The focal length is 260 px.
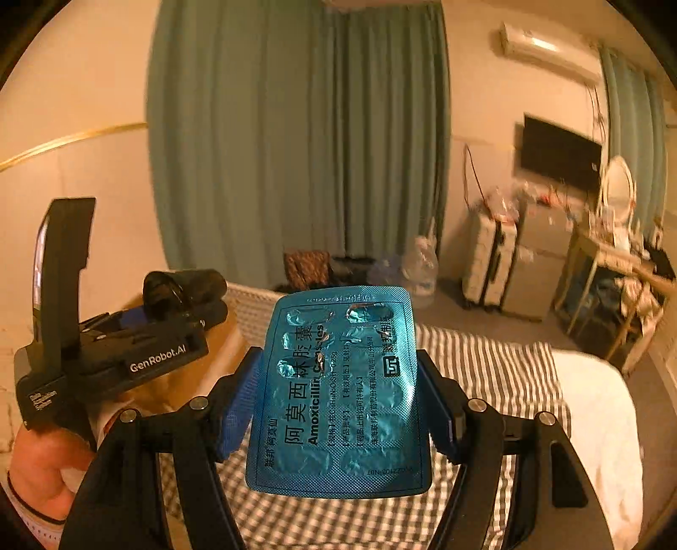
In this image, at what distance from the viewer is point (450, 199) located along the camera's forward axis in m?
1.751

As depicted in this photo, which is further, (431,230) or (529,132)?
(431,230)

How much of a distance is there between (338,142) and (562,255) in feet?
6.057

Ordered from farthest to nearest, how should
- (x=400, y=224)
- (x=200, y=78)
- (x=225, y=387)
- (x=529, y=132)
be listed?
(x=400, y=224) > (x=529, y=132) > (x=200, y=78) > (x=225, y=387)

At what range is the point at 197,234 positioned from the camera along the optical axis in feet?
3.236

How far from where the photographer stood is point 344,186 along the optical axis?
2.051m

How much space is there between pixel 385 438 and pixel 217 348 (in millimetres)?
370

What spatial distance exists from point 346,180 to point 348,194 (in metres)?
0.116

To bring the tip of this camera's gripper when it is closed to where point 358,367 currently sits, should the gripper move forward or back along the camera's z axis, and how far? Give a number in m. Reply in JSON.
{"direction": "back", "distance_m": 0.029}

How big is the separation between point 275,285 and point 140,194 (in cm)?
107.5

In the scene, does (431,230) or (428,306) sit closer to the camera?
(428,306)

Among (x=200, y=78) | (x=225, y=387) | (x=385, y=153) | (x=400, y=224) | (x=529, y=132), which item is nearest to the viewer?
(x=225, y=387)

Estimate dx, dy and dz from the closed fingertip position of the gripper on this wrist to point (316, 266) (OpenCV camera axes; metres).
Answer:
(-0.163, -0.159, 1.734)

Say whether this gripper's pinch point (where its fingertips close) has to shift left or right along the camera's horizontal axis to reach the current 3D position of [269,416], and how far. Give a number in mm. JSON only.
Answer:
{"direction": "left", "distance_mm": 28}

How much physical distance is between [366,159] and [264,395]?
83.27 inches

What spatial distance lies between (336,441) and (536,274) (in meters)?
1.777

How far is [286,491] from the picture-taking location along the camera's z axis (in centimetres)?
7.0

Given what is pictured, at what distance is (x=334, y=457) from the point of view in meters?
0.078

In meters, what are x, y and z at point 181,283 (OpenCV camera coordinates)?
(-0.123, 0.000, 0.178)

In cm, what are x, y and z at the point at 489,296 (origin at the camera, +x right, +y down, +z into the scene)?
(100.6, 8.6, 153.7)

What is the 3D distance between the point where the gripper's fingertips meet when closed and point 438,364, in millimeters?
411

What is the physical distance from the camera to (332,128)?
1.833 metres

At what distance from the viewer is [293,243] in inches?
69.83

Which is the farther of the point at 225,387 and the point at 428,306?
the point at 428,306

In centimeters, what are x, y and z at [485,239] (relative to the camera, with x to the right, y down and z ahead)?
(88.7, -26.8, 139.6)

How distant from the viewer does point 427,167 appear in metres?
1.760

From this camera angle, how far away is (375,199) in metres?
2.039
